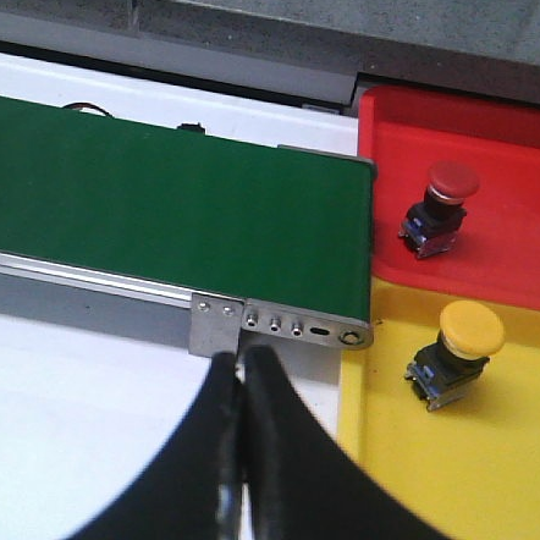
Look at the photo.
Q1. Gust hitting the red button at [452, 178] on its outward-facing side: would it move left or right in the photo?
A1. Left

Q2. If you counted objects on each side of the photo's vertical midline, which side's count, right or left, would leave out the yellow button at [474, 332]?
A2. Left

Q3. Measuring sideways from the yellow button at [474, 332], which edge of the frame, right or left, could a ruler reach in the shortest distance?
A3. Right

